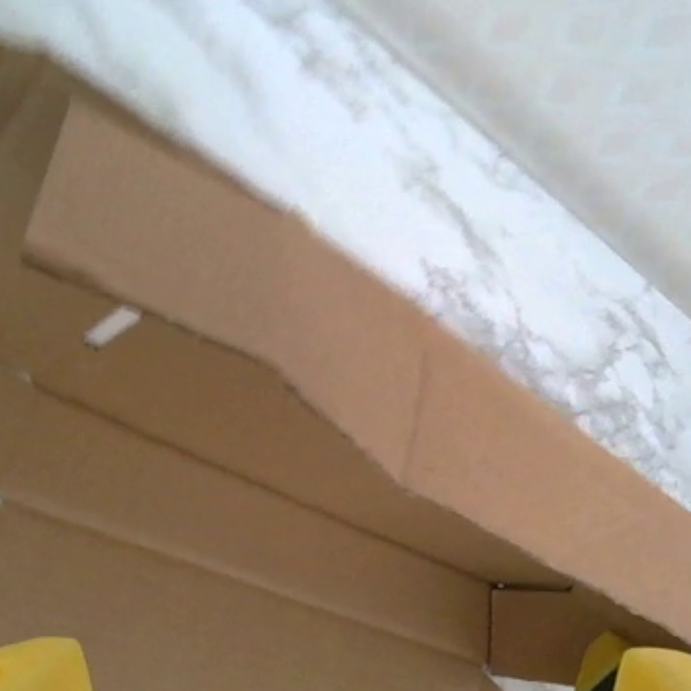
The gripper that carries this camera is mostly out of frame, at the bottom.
**does the cardboard near (291, 508) fall within 8 inches of gripper tips
[A] No [B] Yes**
[A] No

